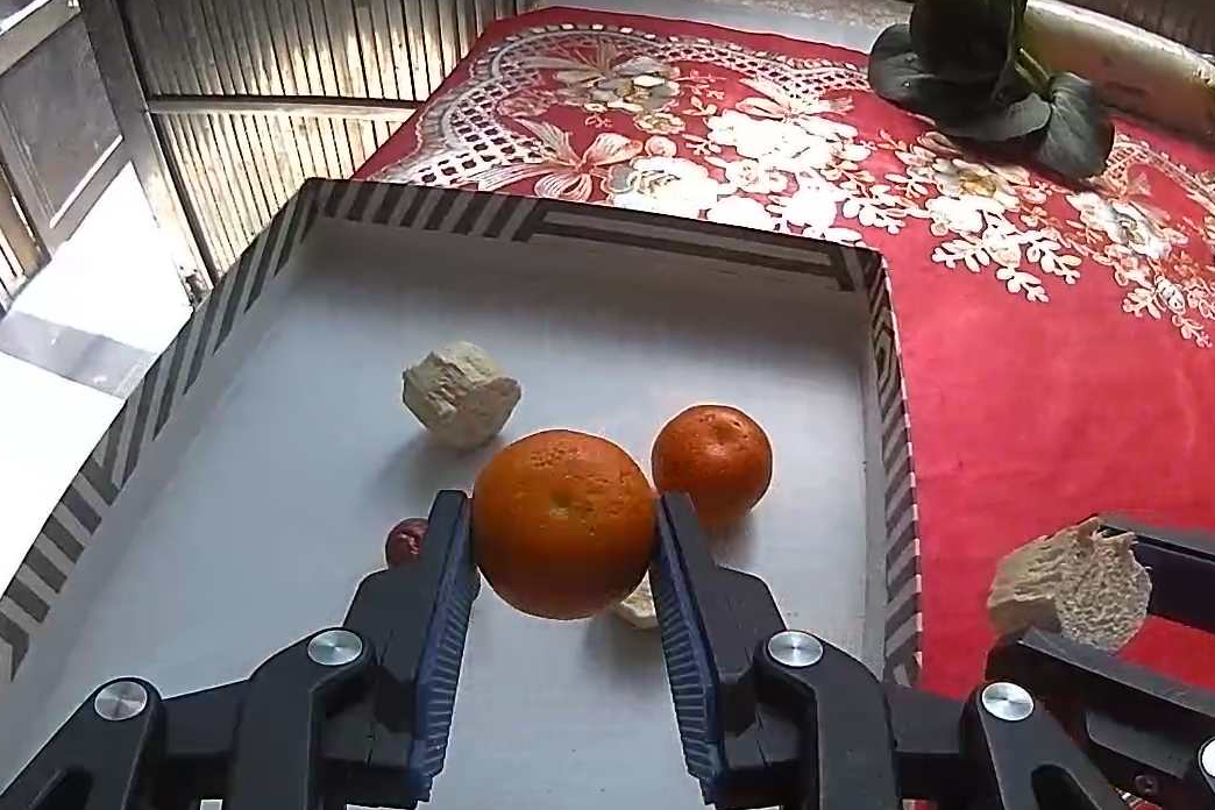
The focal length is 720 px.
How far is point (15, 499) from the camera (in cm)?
106.8
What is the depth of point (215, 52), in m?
0.846
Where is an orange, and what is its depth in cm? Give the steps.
Location: (565, 512)
Opposite edges: (563, 430), (563, 618)
Size in the image = 618 - 430 = 188 px
Physical size ~ 3.0 cm
Distance from the camera = focal length * physical size / size in the image = 720 * 3.0 / 188 = 11.5 cm
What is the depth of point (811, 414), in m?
0.227
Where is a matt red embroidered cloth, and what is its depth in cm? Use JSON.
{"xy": [1094, 345], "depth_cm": 24.7}
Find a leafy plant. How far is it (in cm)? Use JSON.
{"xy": [959, 66], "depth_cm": 36.4}
